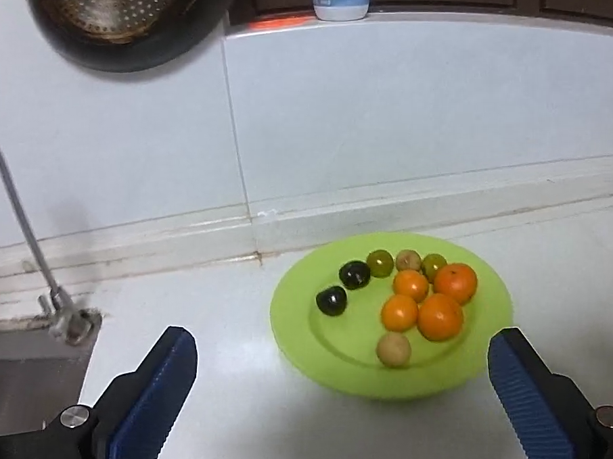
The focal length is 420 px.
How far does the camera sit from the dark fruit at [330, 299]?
I'd estimate 36.9 centimeters.

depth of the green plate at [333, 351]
Estimated at 33.6 centimeters.

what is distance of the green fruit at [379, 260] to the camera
About 41.4 centimeters.

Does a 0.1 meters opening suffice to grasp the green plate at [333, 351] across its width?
No

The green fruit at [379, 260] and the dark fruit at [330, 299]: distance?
approx 7.2 centimeters

